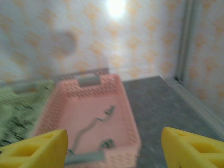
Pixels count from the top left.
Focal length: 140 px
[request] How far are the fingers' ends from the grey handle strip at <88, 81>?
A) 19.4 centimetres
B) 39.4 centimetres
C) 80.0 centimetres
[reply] B) 39.4 centimetres
